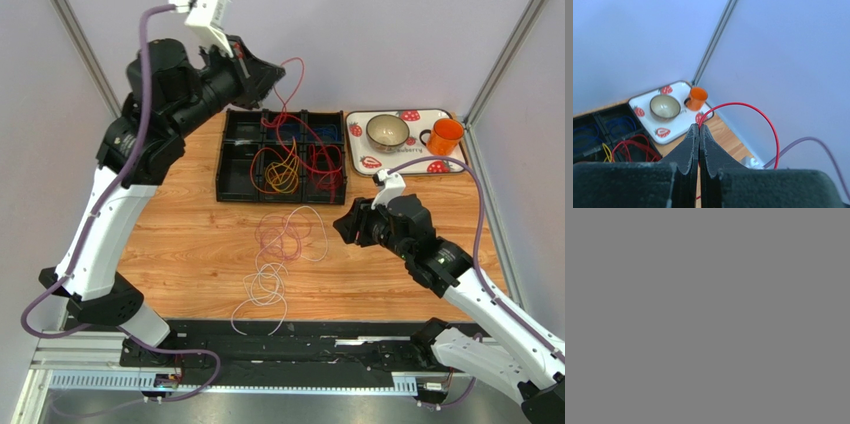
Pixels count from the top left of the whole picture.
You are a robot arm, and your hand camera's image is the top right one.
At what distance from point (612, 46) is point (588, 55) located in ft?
0.245

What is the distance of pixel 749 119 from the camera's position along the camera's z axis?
2.897ft

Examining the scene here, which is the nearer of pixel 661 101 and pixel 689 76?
pixel 661 101

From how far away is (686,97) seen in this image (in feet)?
3.086

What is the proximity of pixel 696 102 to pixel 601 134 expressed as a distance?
15.88 inches

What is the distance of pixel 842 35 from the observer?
0.566 meters

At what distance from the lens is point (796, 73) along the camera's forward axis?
68.7cm

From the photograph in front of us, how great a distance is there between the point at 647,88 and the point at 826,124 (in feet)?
2.394

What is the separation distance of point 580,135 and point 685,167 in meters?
0.712

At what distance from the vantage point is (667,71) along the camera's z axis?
33.48 inches

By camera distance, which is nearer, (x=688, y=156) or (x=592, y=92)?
(x=688, y=156)

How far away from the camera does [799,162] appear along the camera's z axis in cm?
78.1

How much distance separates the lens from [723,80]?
938 mm

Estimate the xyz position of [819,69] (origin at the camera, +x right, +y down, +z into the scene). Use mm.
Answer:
(353, -111, 633)

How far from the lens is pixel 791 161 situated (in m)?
0.803

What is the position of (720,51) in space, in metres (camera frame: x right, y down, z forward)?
(0.039, -0.252, 0.903)

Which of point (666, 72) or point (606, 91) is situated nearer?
point (606, 91)
